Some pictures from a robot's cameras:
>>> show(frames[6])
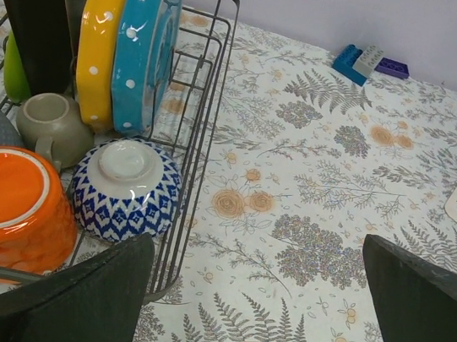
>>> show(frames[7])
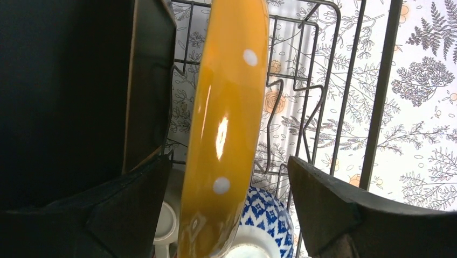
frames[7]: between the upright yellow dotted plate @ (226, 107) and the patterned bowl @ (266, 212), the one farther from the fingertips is the patterned bowl.
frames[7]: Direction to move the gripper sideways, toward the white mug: left.
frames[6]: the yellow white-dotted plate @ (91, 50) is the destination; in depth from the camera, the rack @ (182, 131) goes closer
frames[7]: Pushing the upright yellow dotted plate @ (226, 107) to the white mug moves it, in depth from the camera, farther
